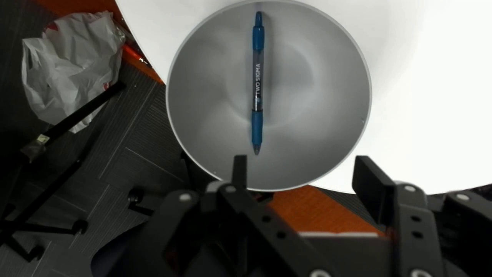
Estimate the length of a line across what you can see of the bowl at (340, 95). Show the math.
Physical size ≈ 16.5 cm
Opposite edges: (165, 95), (371, 95)
Apparent size = 371 − 165 = 206 px
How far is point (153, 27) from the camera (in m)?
0.276
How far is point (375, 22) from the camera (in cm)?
26.6
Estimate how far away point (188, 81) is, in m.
0.247
